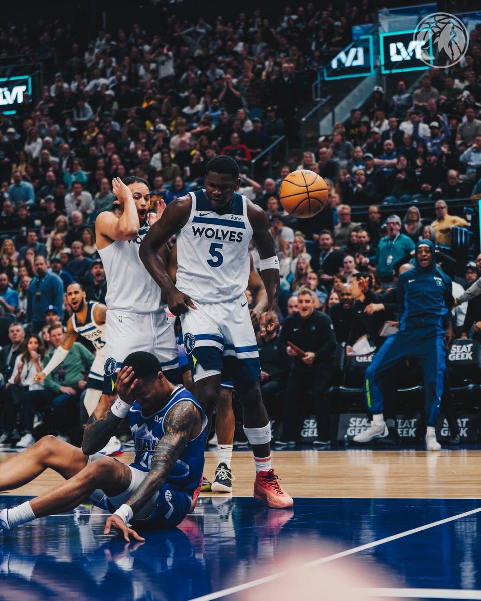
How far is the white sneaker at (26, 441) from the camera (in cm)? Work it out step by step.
Opposite edges: (15, 447), (32, 435)
Real size across the line of sight: about 26.8 cm
Size in pixels = sqrt((32 - 15)^2 + (447 - 435)^2) = 21 px
Focal length: about 920 px
Distance = focal length * real size / size in pixels = 920 * 26.8 / 21 = 1174.1 cm
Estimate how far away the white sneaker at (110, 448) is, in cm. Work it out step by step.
Opposite edges: (115, 436), (99, 453)
Real size across the line of sight: about 23.4 cm
Size in pixels = sqrt((115 - 99)^2 + (453 - 436)^2) = 23 px
Distance = focal length * real size / size in pixels = 920 * 23.4 / 23 = 936.0 cm
